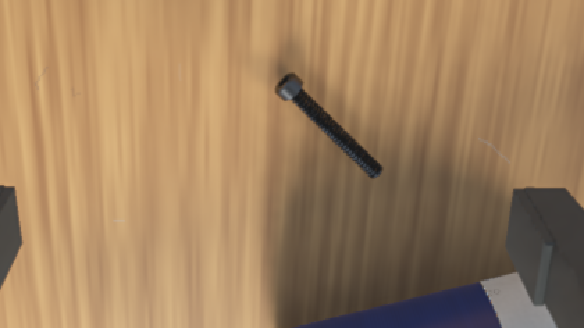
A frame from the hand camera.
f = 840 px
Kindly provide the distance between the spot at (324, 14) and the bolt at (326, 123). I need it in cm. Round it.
approximately 2 cm

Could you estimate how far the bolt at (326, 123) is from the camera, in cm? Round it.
approximately 14 cm

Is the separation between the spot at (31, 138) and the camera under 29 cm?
yes

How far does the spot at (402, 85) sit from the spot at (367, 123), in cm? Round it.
approximately 1 cm

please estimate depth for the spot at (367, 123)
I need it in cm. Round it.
approximately 15 cm

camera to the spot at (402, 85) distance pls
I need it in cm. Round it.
approximately 14 cm

